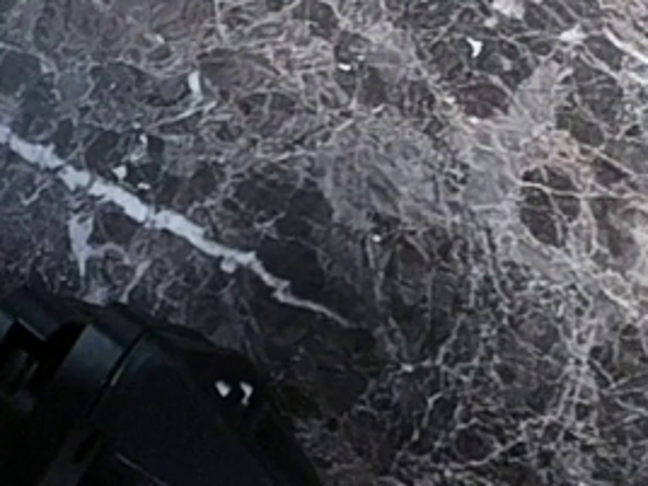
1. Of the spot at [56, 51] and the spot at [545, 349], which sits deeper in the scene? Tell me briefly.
the spot at [56, 51]
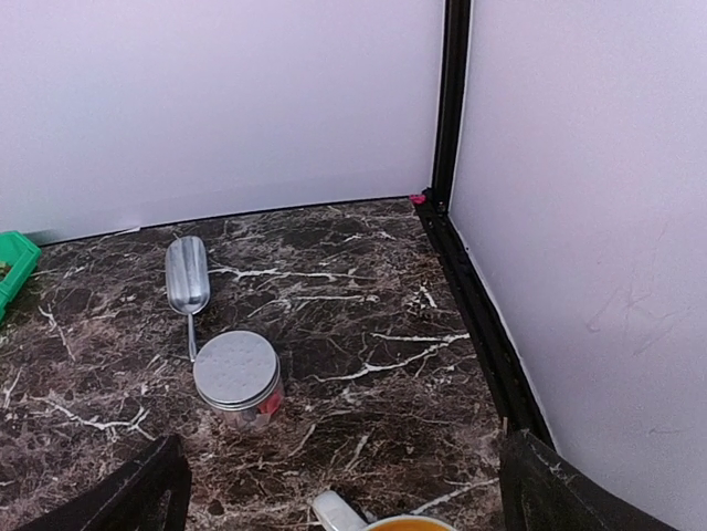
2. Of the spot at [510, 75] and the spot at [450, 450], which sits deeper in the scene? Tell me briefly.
the spot at [510, 75]
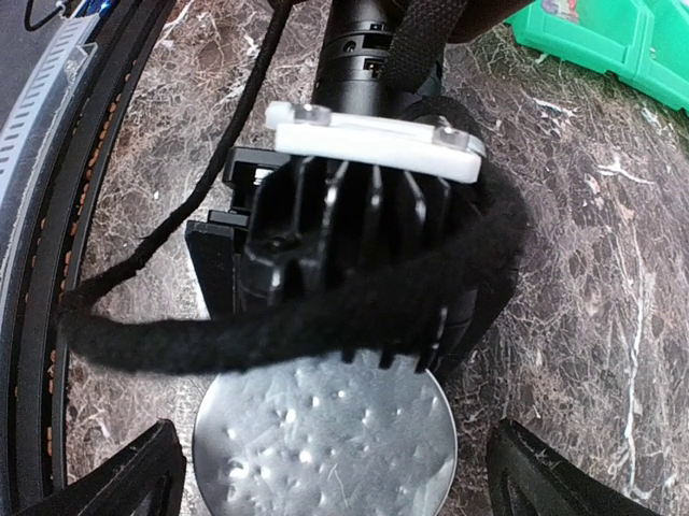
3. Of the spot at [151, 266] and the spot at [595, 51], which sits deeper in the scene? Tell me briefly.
the spot at [595, 51]
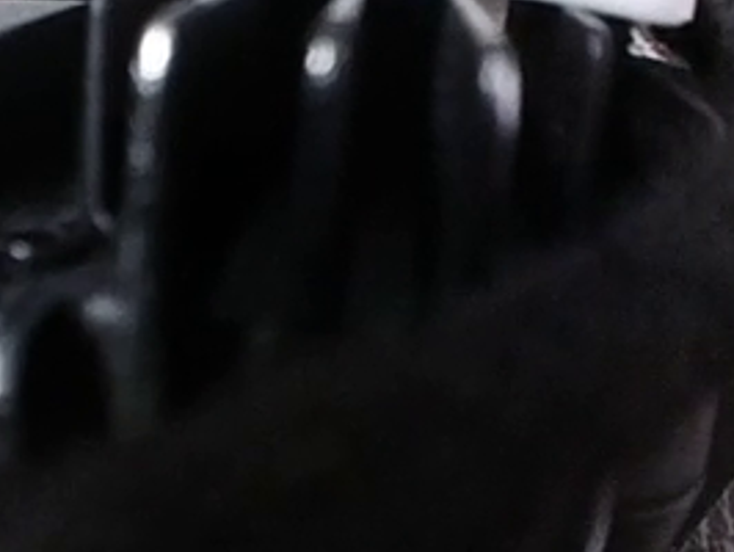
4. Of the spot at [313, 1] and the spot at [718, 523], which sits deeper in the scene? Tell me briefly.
the spot at [718, 523]
